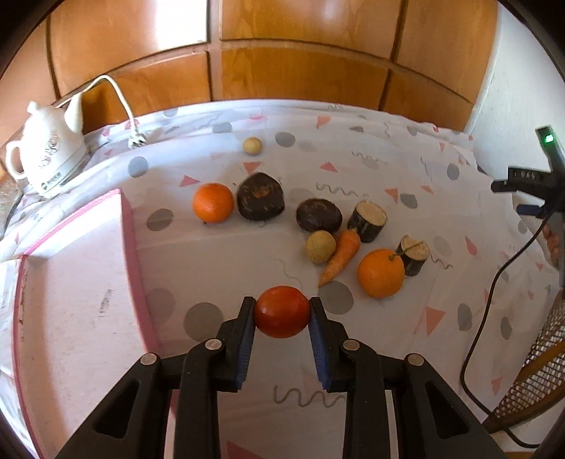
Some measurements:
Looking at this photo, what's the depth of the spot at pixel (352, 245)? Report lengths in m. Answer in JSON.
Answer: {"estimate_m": 0.182}
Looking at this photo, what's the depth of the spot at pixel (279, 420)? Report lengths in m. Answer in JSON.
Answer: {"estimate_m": 0.107}
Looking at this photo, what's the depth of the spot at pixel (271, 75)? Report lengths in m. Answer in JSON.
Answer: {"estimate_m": 0.333}
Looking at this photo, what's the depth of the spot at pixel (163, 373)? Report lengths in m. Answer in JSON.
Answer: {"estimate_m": 0.060}
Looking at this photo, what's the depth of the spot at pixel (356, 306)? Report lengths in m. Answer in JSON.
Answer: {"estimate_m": 0.163}
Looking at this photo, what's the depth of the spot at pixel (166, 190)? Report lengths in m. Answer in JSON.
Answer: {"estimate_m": 0.226}
